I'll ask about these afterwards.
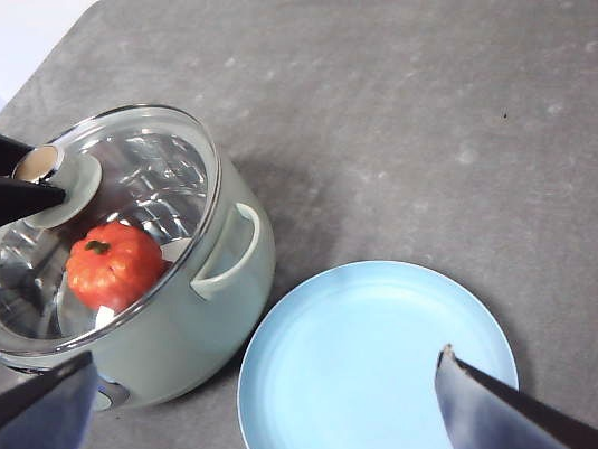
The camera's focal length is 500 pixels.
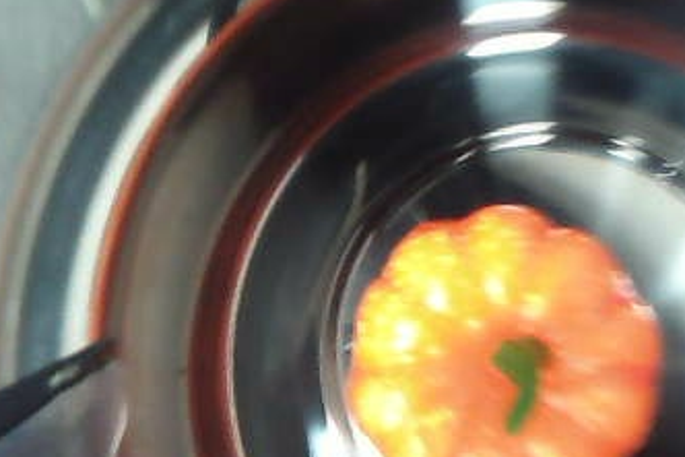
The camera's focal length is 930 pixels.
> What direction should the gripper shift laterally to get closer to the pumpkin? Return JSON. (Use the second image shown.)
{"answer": "right"}
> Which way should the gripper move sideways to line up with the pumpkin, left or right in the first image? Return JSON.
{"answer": "left"}
